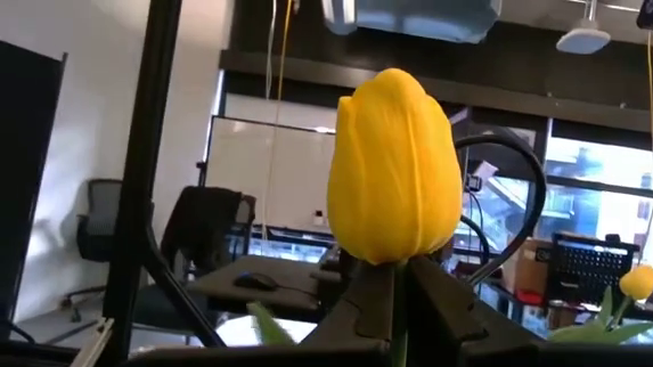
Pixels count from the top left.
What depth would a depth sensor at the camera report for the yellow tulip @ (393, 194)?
92 mm
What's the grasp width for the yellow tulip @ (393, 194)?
34 mm
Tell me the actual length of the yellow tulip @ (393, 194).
50 mm
